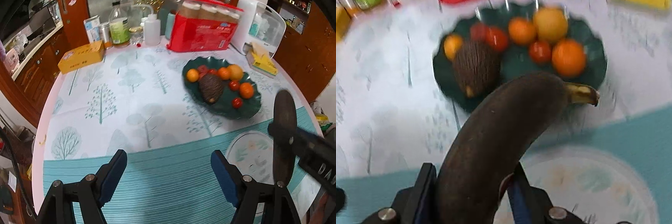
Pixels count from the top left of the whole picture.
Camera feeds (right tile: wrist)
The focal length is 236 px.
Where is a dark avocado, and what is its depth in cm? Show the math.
Pixel: (476, 67)
Edge pixels: (456, 81), (497, 51)
Span in pixels = sqrt((497 - 456)**2 + (81 - 51)**2) = 51 px
Physical span ~ 6.0 cm
Depth = focal length * physical span / span in pixels = 236 * 6.0 / 51 = 27.8 cm
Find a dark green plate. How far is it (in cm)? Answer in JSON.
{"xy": [595, 69], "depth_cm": 27.2}
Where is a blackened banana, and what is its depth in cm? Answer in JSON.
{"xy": [489, 150], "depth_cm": 10.2}
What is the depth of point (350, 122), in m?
0.329
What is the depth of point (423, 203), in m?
0.089
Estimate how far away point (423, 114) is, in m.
0.309
